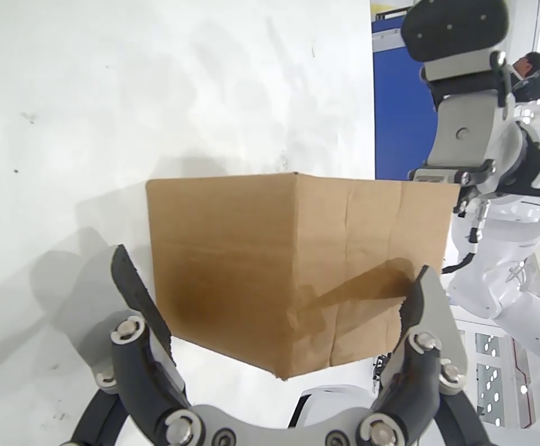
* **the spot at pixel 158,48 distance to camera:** 13.9 cm
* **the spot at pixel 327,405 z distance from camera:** 42.6 cm
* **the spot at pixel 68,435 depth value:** 10.2 cm
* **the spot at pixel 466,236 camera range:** 27.4 cm
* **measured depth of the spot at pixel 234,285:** 10.5 cm
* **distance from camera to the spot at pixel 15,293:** 9.1 cm
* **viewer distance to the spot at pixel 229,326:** 11.0 cm
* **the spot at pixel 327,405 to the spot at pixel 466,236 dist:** 35.6 cm
